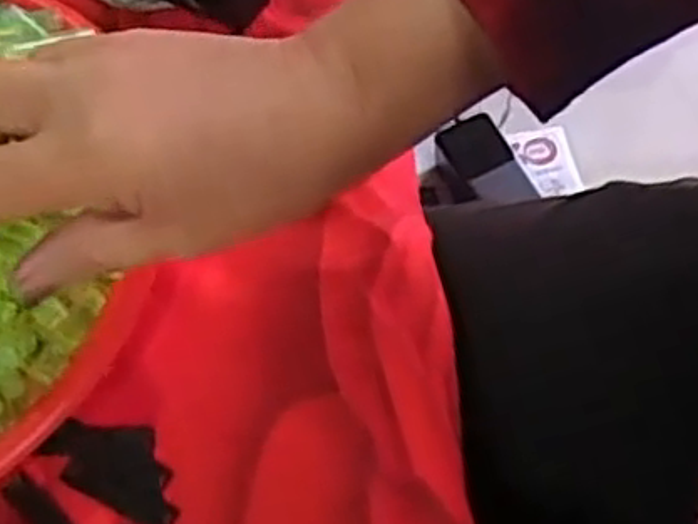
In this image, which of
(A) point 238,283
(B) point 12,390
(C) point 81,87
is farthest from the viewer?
(A) point 238,283

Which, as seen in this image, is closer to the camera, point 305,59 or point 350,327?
point 305,59

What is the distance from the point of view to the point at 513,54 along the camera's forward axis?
35.8cm

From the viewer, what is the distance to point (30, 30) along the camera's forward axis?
1.454 ft

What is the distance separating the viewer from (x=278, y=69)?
0.34 meters

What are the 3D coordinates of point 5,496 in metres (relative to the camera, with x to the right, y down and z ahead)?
(-0.122, 0.083, 0.391)

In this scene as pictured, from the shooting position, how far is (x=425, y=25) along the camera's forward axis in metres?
0.35

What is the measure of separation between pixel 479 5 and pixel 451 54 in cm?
1.9

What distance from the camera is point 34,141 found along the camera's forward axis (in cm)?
32.5

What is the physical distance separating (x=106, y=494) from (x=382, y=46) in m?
0.19

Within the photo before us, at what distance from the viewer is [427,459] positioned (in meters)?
0.40

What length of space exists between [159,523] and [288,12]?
0.23 m

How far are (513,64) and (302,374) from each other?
0.465 ft

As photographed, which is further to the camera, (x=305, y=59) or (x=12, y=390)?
(x=12, y=390)

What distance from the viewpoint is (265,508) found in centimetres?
38.2

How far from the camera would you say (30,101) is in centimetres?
33.3

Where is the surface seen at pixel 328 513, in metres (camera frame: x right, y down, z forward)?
(-0.007, 0.088, 0.377)

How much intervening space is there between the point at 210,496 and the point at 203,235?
0.10 m

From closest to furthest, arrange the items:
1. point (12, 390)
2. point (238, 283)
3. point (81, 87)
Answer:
point (81, 87) → point (12, 390) → point (238, 283)

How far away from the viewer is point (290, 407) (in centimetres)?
40.1

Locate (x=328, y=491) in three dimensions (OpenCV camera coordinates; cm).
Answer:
(-0.7, 8.1, 38.0)

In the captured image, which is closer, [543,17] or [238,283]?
[543,17]

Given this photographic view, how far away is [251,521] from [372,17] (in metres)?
0.18
